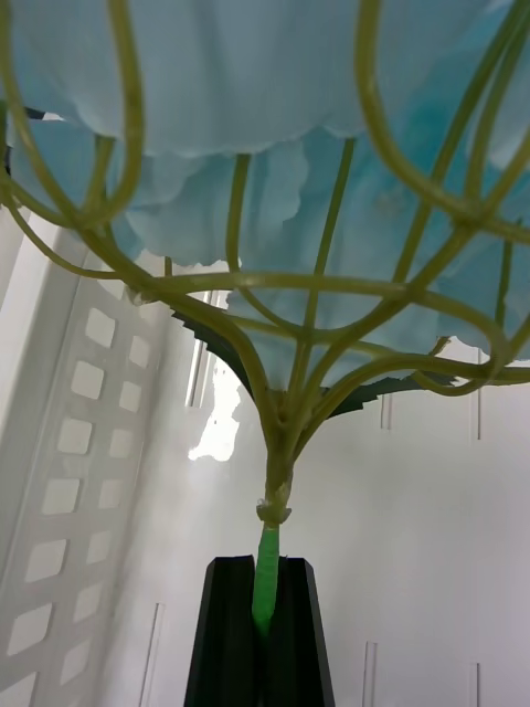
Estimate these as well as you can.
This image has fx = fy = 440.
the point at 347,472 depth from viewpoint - 23.3 centimetres
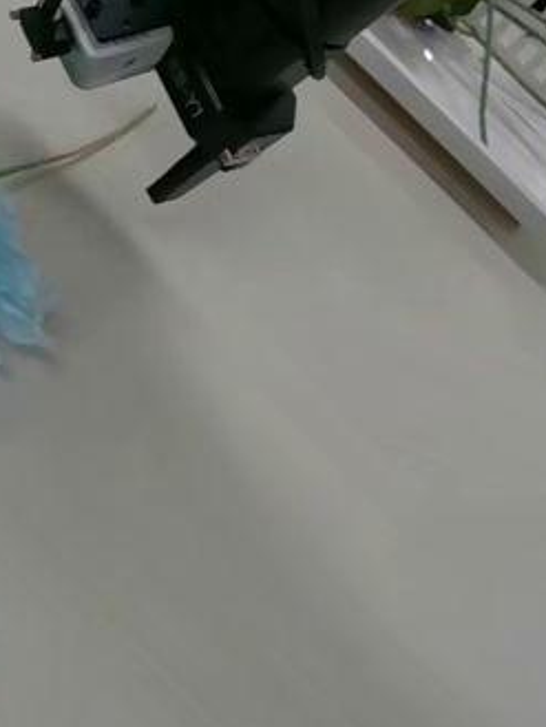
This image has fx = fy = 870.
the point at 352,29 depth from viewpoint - 36.4 centimetres
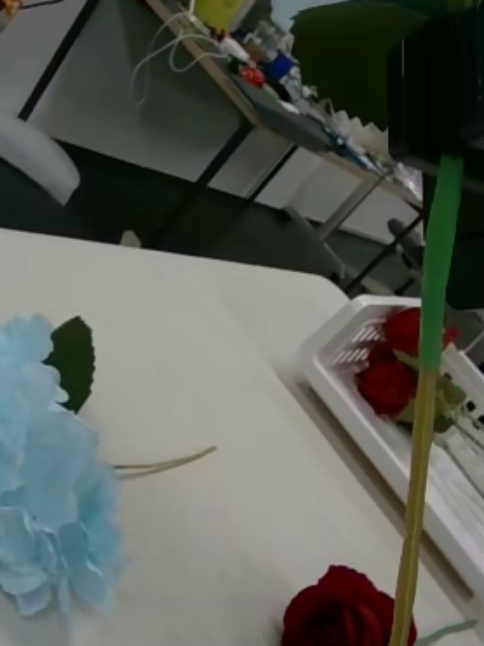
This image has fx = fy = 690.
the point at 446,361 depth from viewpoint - 93.0 centimetres
